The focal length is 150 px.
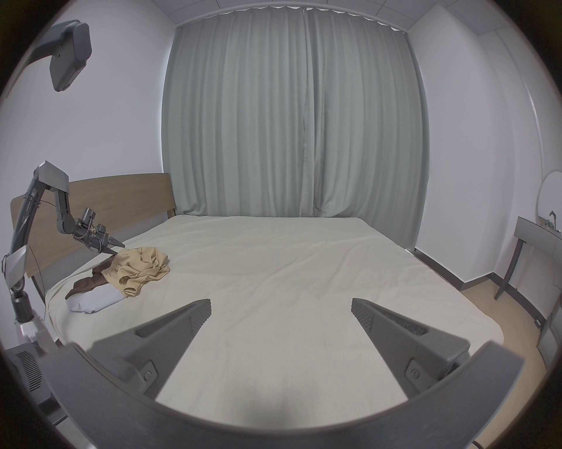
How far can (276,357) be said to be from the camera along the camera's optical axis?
276 millimetres

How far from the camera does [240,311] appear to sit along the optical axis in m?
0.407

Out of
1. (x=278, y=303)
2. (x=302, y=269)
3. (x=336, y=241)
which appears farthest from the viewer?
(x=336, y=241)

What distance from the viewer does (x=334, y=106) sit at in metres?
1.100

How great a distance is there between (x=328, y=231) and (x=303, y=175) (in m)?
0.583

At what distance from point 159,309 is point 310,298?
0.499 metres

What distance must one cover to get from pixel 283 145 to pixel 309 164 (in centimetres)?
29.7

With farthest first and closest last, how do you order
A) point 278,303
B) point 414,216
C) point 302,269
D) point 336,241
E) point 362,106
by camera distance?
point 414,216
point 362,106
point 336,241
point 302,269
point 278,303

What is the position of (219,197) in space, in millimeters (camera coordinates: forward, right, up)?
(1489, -636, 281)

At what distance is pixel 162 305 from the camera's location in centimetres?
38.8

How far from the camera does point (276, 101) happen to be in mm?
1142

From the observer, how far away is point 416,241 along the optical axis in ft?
4.519

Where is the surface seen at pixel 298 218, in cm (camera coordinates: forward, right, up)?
(141.8, 16.3, 6.3)

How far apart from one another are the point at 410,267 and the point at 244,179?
1428mm

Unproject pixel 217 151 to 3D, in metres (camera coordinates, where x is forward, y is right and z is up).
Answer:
(1.328, -0.621, 0.716)

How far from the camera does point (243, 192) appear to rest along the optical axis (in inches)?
57.04

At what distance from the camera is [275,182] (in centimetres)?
140.2

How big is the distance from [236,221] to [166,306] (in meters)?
0.966

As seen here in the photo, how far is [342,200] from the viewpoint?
1.372 meters

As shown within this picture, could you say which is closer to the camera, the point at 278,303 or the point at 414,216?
the point at 278,303

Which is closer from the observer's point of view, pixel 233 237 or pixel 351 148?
pixel 233 237

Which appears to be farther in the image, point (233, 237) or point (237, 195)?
point (237, 195)

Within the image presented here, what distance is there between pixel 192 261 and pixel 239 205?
0.916 m
